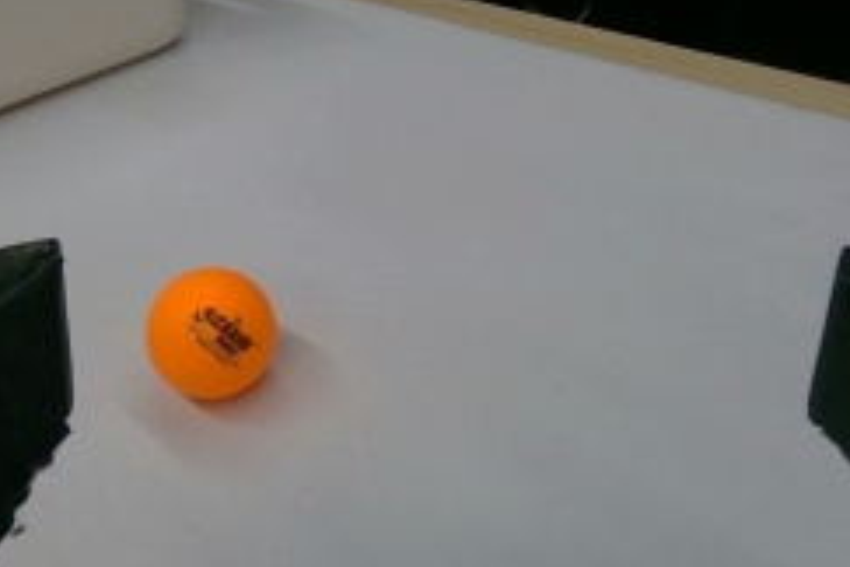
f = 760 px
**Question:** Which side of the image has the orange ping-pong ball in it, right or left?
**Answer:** left

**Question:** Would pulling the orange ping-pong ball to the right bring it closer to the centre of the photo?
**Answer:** yes

